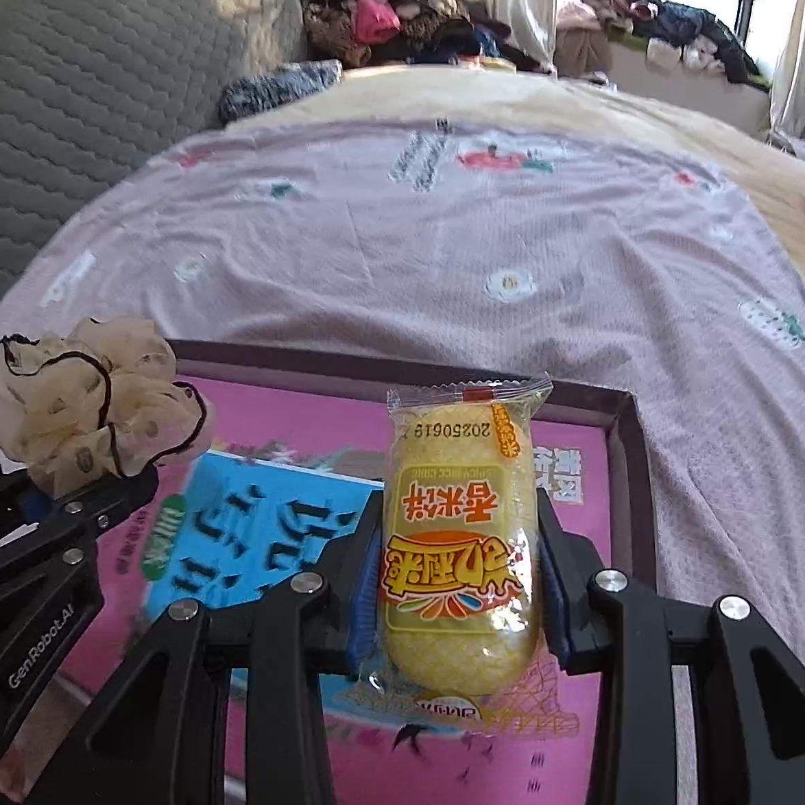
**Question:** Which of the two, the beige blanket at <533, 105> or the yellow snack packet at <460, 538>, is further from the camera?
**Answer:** the beige blanket

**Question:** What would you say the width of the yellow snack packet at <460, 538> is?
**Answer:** approximately 37 millimeters

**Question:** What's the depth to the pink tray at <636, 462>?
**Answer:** approximately 188 millimeters

